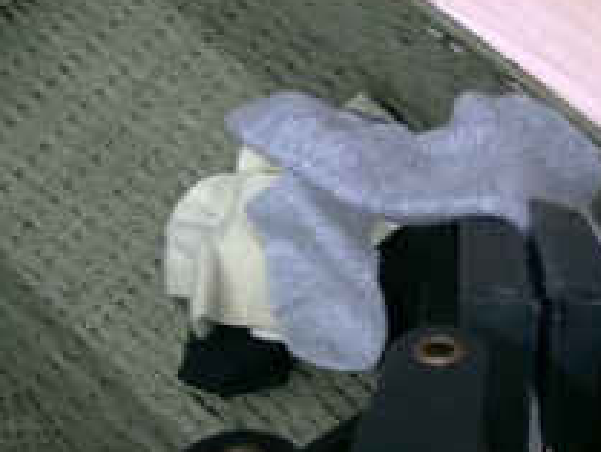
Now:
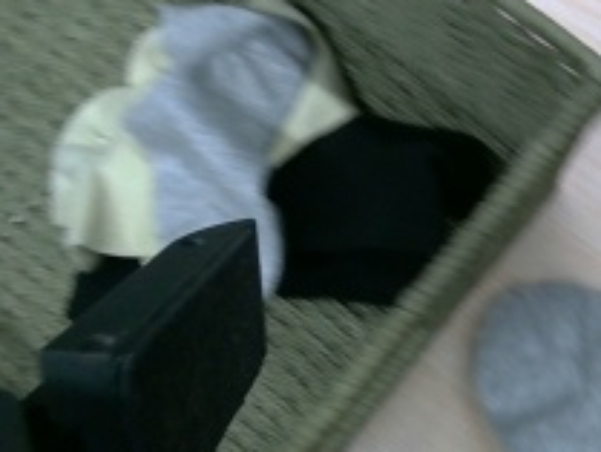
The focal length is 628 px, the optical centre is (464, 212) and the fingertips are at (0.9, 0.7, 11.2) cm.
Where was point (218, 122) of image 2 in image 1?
[333, 215]
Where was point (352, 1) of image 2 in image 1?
[442, 110]
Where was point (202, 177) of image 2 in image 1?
[315, 261]
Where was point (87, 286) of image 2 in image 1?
[199, 350]
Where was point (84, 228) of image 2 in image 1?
[205, 300]
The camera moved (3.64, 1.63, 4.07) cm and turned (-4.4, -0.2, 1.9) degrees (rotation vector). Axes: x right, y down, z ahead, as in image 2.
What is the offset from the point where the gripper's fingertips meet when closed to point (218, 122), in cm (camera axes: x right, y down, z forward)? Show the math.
Same point in image 1: (333, 215)
Lens distortion: small
Without the rotation = (333, 215) rotated by (4.4, 0.2, -1.9) degrees = (334, 171)
Disparity in x = 334 − 218 = 116 px
Pixels from centre = 334 − 464 = -130 px
Depth = (focal length × move right − pixels from centre × move ahead) ÷ disparity = (628 × 3.64 − (-130) × 4.07) ÷ 116 = (2285.92 − (-529.1)) ÷ 116 = 2815.02 ÷ 116 = 24.3 cm
Right of the camera = (x − centre x) × depth ÷ focal length = (218 − 464) × 24.3 ÷ 628 = -9.5 cm
Down from the camera = (y − centre y) × depth ÷ focal length = (122 − 212) × 24.3 ÷ 628 = -3.5 cm
Offset = (right, down, depth) − fingertips = (-9.5, -3.5, 24.3) − (0.9, 0.7, 11.2) = (-10.4, -4.2, 13.1) cm
Between the fingers? no
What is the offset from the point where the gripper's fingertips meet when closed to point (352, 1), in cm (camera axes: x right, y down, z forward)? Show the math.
Same point in image 1: (442, 110)
Lens distortion: small
Without the rotation = (442, 110) rotated by (4.4, 0.2, -1.9) degrees = (440, 61)
Disparity in x = 440 − 352 = 88 px
Pixels from centre = 440 − 464 = -24 px
Depth = (focal length × move right − pixels from centre × move ahead) ÷ disparity = (628 × 3.64 − (-24) × 4.07) ÷ 88 = (2285.92 − (-97.68)) ÷ 88 = 2383.6 ÷ 88 = 27.1 cm
Right of the camera = (x − centre x) × depth ÷ focal length = (352 − 464) × 27.1 ÷ 628 = -4.8 cm
Down from the camera = (y − centre y) × depth ÷ focal length = (1 − 212) × 27.1 ÷ 628 = -9.1 cm
Offset = (right, down, depth) − fingertips = (-4.8, -9.1, 27.1) − (0.9, 0.7, 11.2) = (-5.7, -9.8, 15.9) cm
Between the fingers? no
